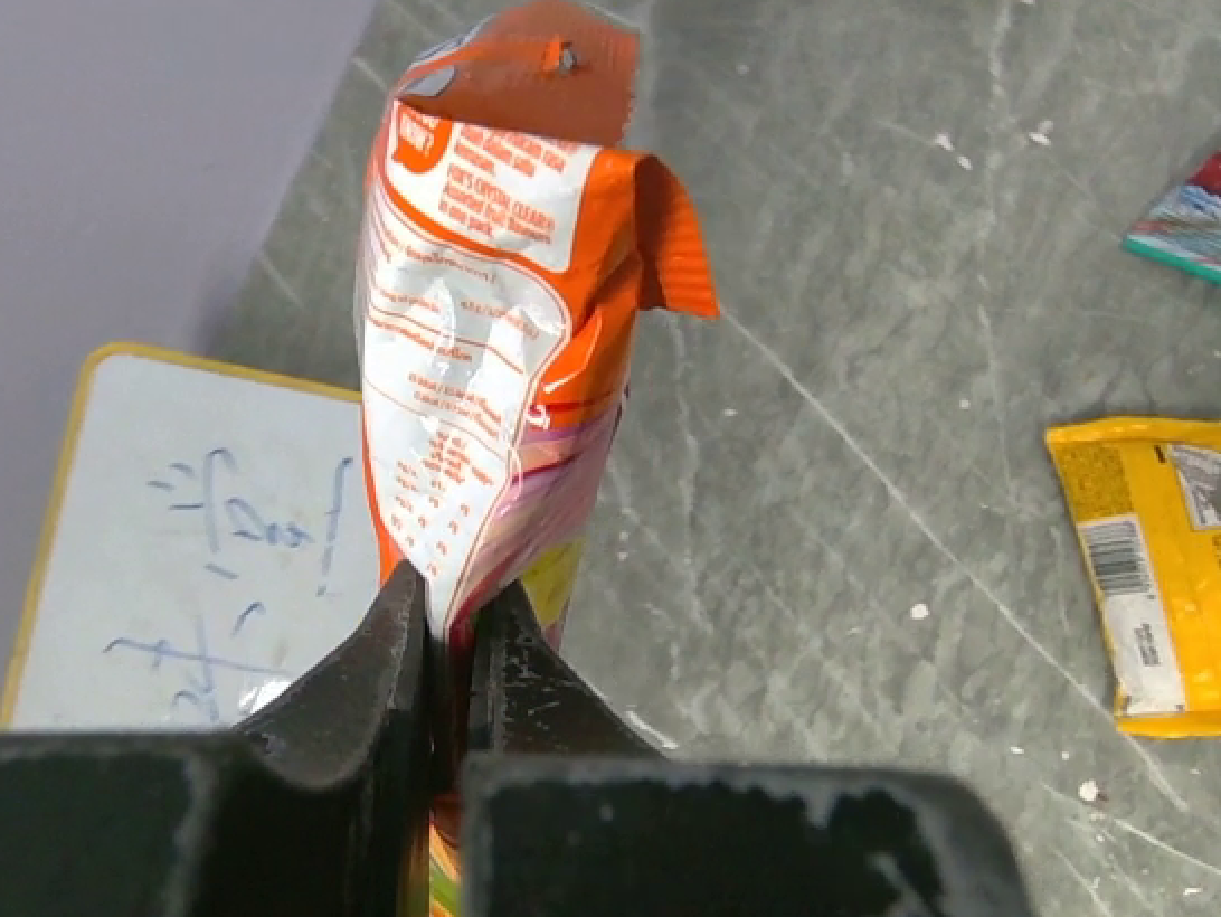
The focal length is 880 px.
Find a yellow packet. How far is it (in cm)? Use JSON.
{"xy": [1139, 573], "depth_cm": 34.5}
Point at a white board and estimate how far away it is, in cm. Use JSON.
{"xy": [204, 551], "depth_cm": 47.5}
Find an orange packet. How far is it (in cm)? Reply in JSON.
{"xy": [484, 316], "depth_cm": 10.4}
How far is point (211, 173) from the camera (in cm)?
57.1
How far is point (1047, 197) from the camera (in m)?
0.398
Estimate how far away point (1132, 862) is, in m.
0.350
